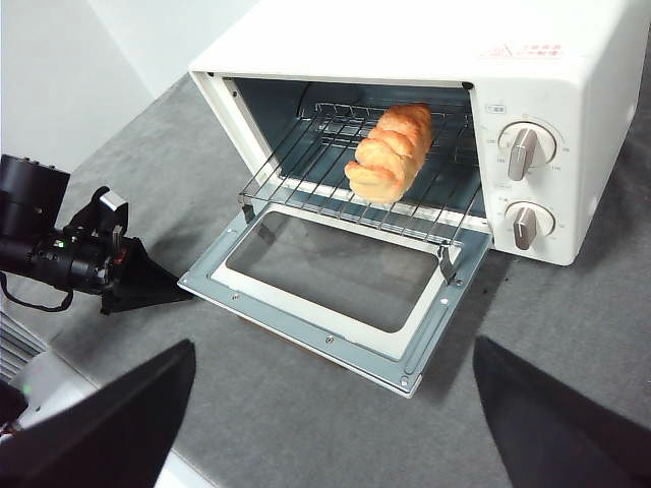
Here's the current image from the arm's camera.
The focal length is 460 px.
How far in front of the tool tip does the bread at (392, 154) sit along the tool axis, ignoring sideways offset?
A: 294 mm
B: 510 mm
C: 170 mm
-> A
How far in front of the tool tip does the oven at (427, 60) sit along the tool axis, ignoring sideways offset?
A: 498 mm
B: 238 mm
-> B
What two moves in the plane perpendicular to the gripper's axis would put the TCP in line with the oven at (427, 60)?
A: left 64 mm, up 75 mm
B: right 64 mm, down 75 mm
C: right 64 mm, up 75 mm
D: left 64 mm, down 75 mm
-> C
